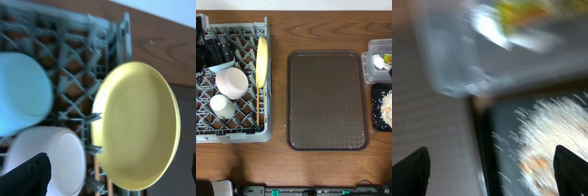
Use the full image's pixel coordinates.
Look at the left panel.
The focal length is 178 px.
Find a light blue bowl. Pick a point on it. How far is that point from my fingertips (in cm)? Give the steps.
Where the fingertips would meet: at (117, 160), depth ≈ 9.5 cm
Light blue bowl: at (3, 101), depth ≈ 20.4 cm
Ahead = object depth - fingertip depth = 20.4 - 9.5 = 10.9 cm
Right of the fingertips ≈ -13.4 cm
Down from the fingertips ≈ -3.1 cm
Distance = √(ahead² + right² + down²) = √(10.9² + (-13.4)² + (-3.1)²) = 17.5 cm
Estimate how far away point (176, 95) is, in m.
0.464
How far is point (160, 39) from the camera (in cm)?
48.9
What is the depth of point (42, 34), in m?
0.348
